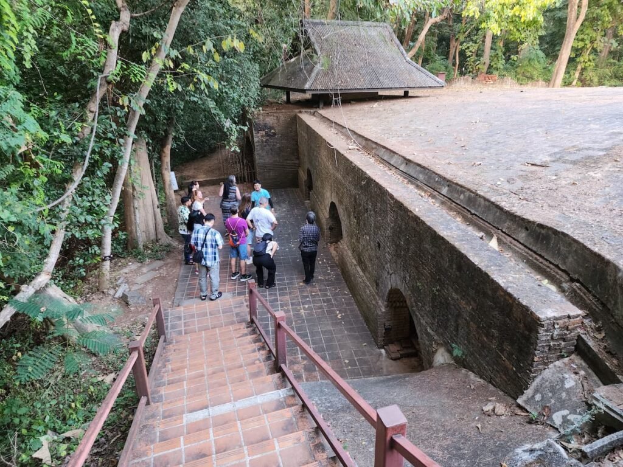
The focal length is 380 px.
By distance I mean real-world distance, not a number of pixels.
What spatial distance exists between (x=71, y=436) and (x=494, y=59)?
27521mm

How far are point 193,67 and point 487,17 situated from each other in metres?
12.9

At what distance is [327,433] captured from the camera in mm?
2635

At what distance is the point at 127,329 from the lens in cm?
649

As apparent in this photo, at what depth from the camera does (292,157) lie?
15.2m

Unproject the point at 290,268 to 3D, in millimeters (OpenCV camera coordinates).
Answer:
(-511, 851, 9211)

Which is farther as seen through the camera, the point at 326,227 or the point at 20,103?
the point at 326,227

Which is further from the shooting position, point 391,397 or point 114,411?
point 114,411

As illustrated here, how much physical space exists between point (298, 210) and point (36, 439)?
9.99 m

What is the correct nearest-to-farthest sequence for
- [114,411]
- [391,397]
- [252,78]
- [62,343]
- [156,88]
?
[391,397] < [114,411] < [62,343] < [156,88] < [252,78]

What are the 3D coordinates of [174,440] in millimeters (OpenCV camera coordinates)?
(-1119, 1689, 3088)

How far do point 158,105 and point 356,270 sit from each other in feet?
18.0

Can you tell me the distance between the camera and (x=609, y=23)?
64.2ft

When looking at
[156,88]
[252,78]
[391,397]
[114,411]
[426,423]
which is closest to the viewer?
[426,423]

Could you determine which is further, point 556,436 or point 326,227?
point 326,227

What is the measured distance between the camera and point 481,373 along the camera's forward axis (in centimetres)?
348

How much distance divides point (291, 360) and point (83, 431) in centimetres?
294

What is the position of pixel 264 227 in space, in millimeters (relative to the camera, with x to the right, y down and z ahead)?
(-956, -119, 7777)

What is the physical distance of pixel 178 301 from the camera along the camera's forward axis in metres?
7.76

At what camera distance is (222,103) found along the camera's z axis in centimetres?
930

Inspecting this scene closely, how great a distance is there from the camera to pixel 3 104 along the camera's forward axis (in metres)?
3.69

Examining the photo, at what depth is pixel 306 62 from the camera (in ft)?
43.7

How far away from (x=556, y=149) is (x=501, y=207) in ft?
8.31
